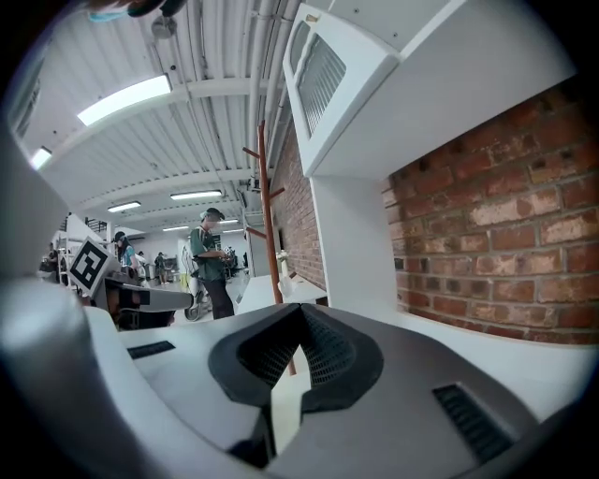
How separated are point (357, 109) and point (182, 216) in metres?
5.97

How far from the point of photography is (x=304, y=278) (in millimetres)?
1519

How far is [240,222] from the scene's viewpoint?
4.52m

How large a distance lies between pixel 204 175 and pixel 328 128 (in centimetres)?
345.1

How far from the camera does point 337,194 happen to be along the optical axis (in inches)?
14.13

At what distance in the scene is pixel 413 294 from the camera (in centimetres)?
39.0

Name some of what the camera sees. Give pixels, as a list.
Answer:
- panel (284,398)

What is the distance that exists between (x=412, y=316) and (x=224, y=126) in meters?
2.71

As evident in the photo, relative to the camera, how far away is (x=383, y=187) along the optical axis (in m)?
0.47

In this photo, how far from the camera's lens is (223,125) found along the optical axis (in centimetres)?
162.2

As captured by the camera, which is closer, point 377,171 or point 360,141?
point 360,141

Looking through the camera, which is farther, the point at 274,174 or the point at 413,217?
the point at 274,174

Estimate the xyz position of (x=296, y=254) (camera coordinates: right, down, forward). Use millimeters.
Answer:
(-66, 224, 1734)

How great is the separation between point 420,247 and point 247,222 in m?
3.04

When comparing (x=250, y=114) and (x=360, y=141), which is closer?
(x=360, y=141)

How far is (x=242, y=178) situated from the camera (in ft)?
9.71

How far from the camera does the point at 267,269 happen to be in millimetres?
2179

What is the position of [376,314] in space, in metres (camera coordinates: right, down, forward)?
(0.218, 0.230, 0.354)
